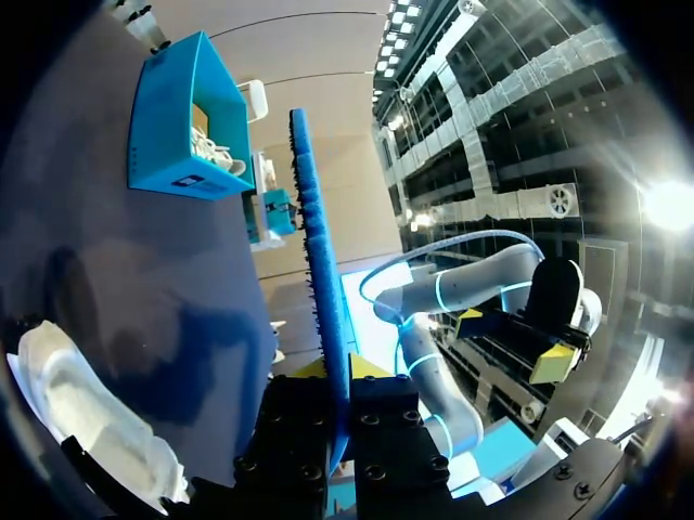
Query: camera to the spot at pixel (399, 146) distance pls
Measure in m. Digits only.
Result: 6.190
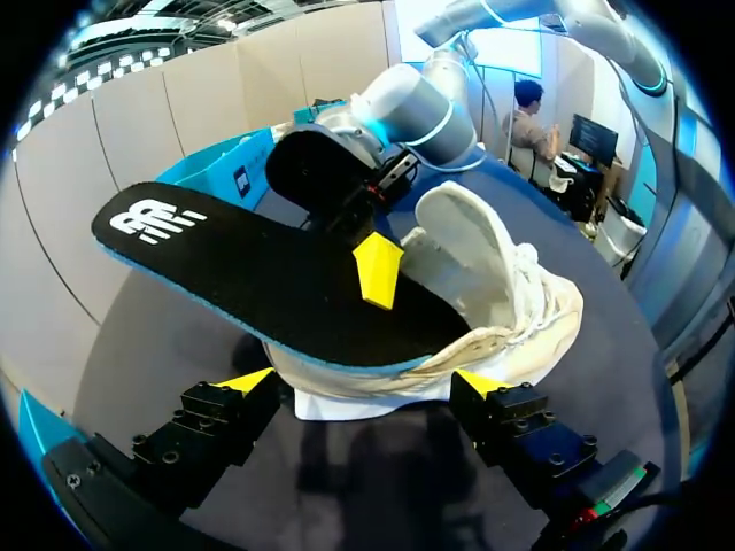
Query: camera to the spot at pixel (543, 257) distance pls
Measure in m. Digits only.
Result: 0.282
